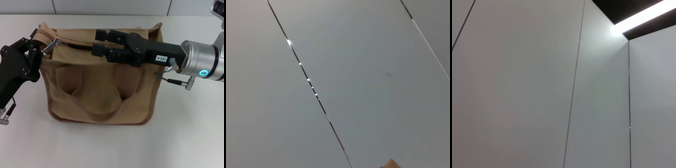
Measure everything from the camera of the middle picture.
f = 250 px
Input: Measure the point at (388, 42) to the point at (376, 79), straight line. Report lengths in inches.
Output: I get 5.1in.
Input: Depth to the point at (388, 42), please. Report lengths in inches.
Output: About 32.0in from the camera.
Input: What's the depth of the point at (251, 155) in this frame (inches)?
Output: The point at (251, 155) sits about 29.1in away.
